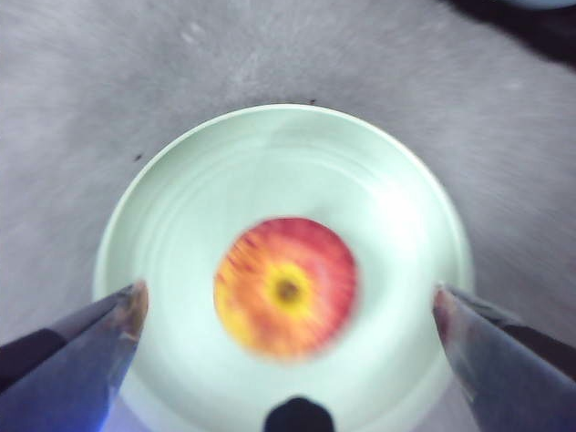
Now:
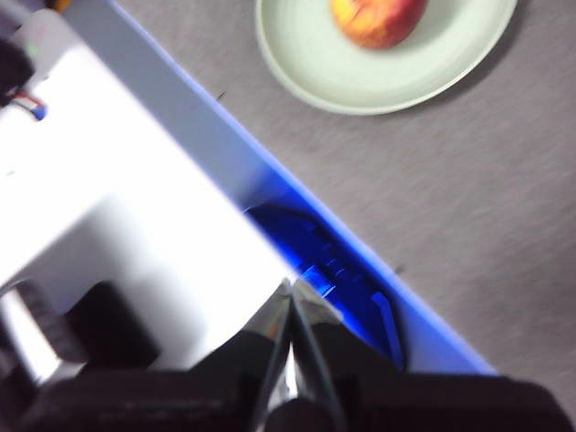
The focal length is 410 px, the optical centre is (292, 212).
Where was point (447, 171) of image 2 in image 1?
out of view
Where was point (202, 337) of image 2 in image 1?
out of view
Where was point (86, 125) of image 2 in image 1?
out of view
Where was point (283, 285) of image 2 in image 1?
moved
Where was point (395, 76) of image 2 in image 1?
[325, 375]
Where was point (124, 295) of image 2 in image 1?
out of view
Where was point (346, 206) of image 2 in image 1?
out of view
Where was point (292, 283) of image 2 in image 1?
moved
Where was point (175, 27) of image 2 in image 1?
out of view
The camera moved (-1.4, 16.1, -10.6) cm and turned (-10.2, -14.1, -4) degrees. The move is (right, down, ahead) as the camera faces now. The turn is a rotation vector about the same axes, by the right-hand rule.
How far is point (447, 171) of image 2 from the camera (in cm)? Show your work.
In image 1: out of view, so can't triangulate
Depth by eye ≈ 31.3 cm
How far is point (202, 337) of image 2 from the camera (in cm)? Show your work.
In image 1: out of view, so can't triangulate
Depth by eye ≈ 34.6 cm
